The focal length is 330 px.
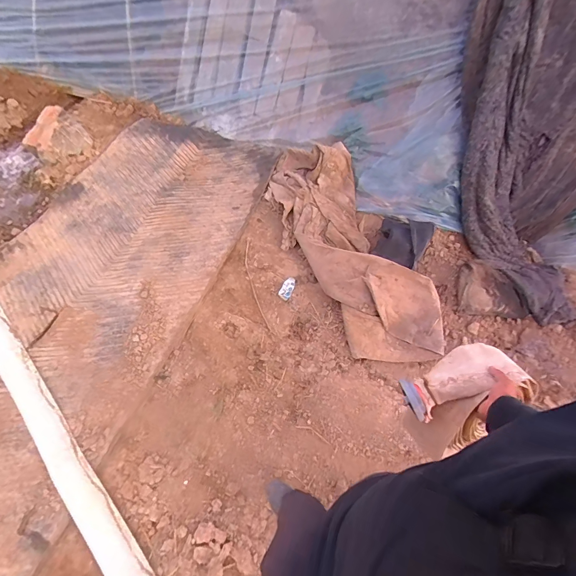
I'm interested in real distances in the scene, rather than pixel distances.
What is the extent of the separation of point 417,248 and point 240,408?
4.352 ft

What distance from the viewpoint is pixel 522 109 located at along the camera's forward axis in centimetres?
204.1

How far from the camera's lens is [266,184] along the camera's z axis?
8.273 feet

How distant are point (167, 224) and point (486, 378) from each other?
2038 millimetres

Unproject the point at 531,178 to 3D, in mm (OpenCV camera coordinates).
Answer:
(1557, -701, 2078)

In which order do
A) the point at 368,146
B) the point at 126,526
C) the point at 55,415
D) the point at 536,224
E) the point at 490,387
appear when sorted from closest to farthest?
the point at 490,387 < the point at 126,526 < the point at 55,415 < the point at 536,224 < the point at 368,146

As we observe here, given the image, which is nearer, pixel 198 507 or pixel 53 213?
pixel 198 507

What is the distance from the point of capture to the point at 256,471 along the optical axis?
4.582 ft

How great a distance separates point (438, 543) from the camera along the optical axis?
0.753 ft

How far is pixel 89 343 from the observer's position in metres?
1.673

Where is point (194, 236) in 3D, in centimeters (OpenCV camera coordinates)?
(-61.9, -34.0, 215.4)

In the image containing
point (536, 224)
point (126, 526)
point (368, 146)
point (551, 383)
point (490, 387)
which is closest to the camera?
point (490, 387)

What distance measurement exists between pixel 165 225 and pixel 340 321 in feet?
4.365

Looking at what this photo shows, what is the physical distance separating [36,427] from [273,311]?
120.8 cm

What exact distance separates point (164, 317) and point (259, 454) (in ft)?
2.840

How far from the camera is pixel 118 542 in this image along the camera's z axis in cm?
123.9

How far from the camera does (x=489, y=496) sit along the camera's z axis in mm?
230

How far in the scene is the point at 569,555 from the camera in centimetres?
17.2

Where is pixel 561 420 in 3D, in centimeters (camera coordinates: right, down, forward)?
(22.4, 10.9, 26.7)

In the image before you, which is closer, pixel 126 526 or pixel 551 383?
pixel 126 526

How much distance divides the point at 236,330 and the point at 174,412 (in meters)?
0.504

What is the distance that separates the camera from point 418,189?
2.221m

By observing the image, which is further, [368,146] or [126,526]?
[368,146]
